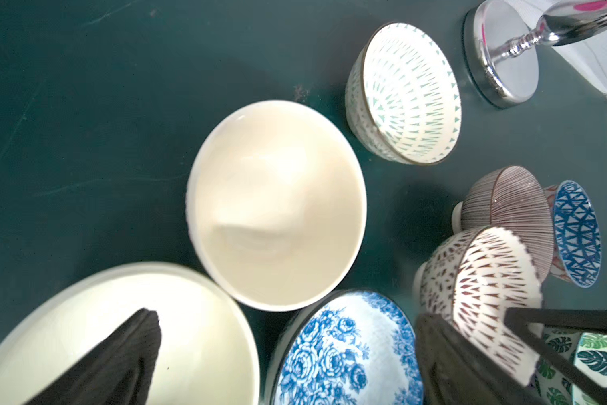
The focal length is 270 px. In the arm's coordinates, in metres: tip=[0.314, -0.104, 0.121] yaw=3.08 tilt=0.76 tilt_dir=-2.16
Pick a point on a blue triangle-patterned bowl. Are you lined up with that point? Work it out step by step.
Blue triangle-patterned bowl: at (576, 233)
Going straight down, the gripper lands at: (244, 294)
Offset right in the picture ≈ 0.425 m
Offset up in the picture ≈ 0.022 m
Picture right, in the arm's axes = (cos(yaw), sin(yaw)) = (cos(3.08), sin(3.08)) = (-0.998, 0.062)
Picture up, in the arm's axes = (-sin(yaw), cos(yaw)) = (-0.062, -0.998)
Move = offset right × picture right + offset up × picture up = 0.425 × (-0.998, 0.062) + 0.022 × (-0.062, -0.998) = (-0.426, 0.004) m
Goal = tip + move = (0.314, -0.104) + (-0.426, 0.004) = (-0.112, -0.100) m
Distance to move = √((-0.426)² + 0.004²) = 0.426 m
Lined up (within 0.02 m)? 0.426 ≥ 0.02, so no
